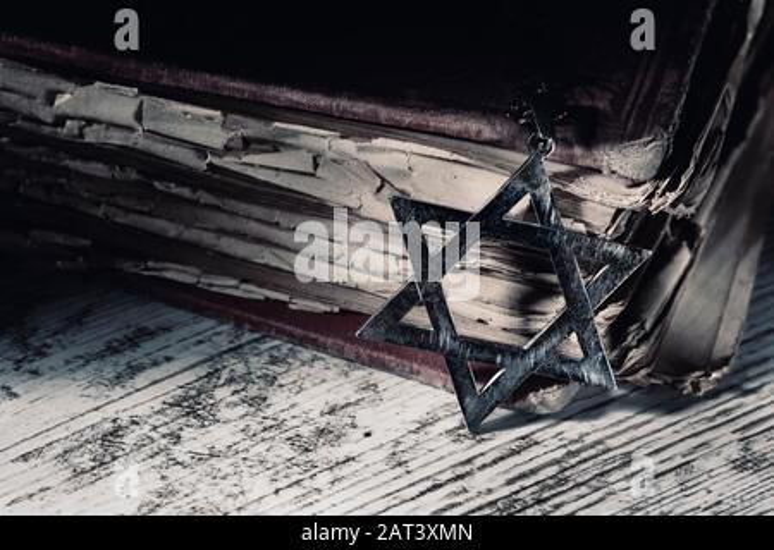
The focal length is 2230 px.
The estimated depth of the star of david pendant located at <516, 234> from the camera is 32.5cm.
